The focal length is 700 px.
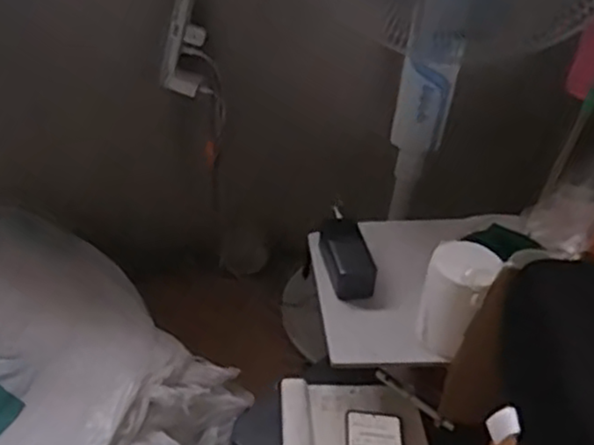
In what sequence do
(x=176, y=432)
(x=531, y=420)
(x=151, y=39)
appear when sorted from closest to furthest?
(x=531, y=420), (x=176, y=432), (x=151, y=39)

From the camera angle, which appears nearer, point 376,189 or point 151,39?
point 151,39

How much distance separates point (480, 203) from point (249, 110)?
516mm

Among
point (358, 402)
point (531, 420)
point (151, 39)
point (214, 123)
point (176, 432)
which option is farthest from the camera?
point (214, 123)

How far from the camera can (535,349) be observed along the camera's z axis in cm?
68.7

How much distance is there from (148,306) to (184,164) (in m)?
0.322

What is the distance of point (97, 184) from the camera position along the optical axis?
4.861ft

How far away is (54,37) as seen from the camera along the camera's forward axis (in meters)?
1.239

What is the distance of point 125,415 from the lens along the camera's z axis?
1.178 meters

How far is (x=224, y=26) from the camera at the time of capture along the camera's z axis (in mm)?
1424

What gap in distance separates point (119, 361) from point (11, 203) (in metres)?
0.464

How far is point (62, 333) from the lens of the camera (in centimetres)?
133.7

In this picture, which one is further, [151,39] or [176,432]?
[151,39]

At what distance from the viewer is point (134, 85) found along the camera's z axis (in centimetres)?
140.9

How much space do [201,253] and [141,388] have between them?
1.384ft

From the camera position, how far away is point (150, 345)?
1334 millimetres

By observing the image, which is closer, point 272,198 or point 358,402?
point 358,402

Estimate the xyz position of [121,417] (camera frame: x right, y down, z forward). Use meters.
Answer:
(-0.305, 0.338, 1.171)

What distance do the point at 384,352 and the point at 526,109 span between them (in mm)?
551

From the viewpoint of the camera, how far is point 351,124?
1.597 meters

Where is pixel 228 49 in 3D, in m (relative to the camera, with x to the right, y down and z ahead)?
(-0.147, -0.354, 1.455)

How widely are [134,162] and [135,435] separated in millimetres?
592

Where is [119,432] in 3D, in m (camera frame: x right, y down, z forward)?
(-0.308, 0.362, 1.163)
